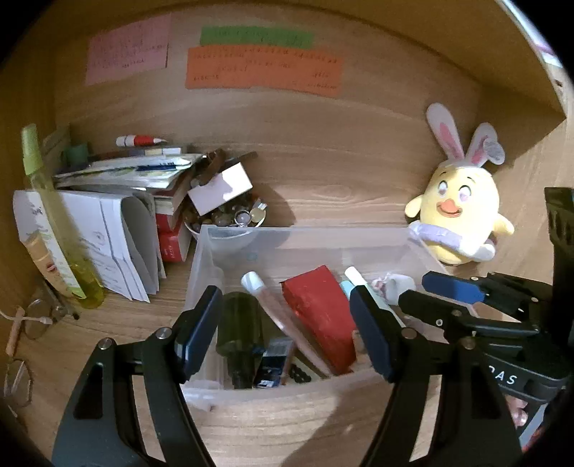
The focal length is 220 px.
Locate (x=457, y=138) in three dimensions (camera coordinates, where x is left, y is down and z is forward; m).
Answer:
(-0.302, -0.164, 0.276)

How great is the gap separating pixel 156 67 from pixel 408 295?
1.249ft

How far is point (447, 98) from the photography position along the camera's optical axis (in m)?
0.27

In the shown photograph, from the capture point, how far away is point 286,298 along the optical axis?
23.2cm

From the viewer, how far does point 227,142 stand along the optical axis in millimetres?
284

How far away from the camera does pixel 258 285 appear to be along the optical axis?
0.22 meters

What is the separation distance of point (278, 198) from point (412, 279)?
23.0cm

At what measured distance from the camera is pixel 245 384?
138 mm

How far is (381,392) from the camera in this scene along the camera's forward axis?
0.516 ft

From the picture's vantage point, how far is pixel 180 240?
24.7 cm

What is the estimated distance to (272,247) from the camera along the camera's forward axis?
238mm

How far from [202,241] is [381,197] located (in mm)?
320

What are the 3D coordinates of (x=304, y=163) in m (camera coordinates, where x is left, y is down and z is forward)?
(-0.026, -0.102, 0.322)

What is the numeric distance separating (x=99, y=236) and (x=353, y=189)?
36.6cm

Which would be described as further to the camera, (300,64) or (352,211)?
(352,211)

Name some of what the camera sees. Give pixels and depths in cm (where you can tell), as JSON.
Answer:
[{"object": "dark green bottle", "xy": [238, 323], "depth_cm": 17.0}, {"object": "dark blue box", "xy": [271, 363], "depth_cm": 15.9}, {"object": "clear plastic bin", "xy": [308, 239]}, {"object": "yellow chick plush", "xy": [459, 219], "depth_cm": 26.4}, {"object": "red packet", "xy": [321, 316], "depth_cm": 20.7}, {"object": "pink tube", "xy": [276, 316], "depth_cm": 19.6}]

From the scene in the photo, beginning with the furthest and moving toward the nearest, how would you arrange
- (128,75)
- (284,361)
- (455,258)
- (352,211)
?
(352,211)
(455,258)
(128,75)
(284,361)

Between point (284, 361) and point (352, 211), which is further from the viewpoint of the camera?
point (352, 211)
